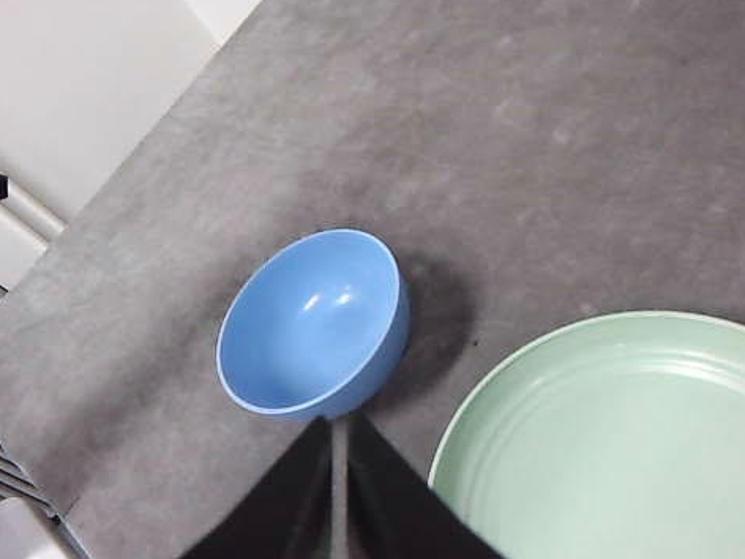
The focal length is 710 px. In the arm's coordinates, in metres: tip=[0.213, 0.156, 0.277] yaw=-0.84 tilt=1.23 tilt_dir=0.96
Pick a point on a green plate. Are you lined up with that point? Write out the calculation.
Green plate: at (636, 458)
Going straight down, the gripper lands: below the picture
Offset right in the picture ≈ 0.018 m
Offset up in the picture ≈ 0.114 m
Picture right, in the arm's axes = (cos(yaw), sin(yaw)) = (cos(-0.84), sin(-0.84)) = (0.667, -0.745)
Picture up, in the arm's axes = (-sin(yaw), cos(yaw)) = (0.745, 0.667)
Move = offset right × picture right + offset up × picture up = 0.018 × (0.667, -0.745) + 0.114 × (0.745, 0.667) = (0.097, 0.063) m
Goal = tip + move = (0.213, 0.156) + (0.097, 0.063) = (0.310, 0.219) m
Length of the move = √(0.097² + 0.063²) = 0.116 m
Lined up (within 0.02 m)? 0.116 ≥ 0.02, so no
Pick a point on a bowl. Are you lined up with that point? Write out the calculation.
Bowl: at (314, 329)
Going straight down, the gripper lands: below the picture
Offset right in the picture ≈ -0.160 m
Offset up in the picture ≈ 0.260 m
Picture right, in the arm's axes = (cos(yaw), sin(yaw)) = (cos(-0.84), sin(-0.84)) = (0.667, -0.745)
Picture up, in the arm's axes = (-sin(yaw), cos(yaw)) = (0.745, 0.667)
Move = offset right × picture right + offset up × picture up = -0.160 × (0.667, -0.745) + 0.260 × (0.745, 0.667) = (0.087, 0.293) m
Goal = tip + move = (0.213, 0.156) + (0.087, 0.293) = (0.300, 0.449) m
Length of the move = √(0.087² + 0.293²) = 0.306 m
Lined up (within 0.02 m)? 0.306 ≥ 0.02, so no
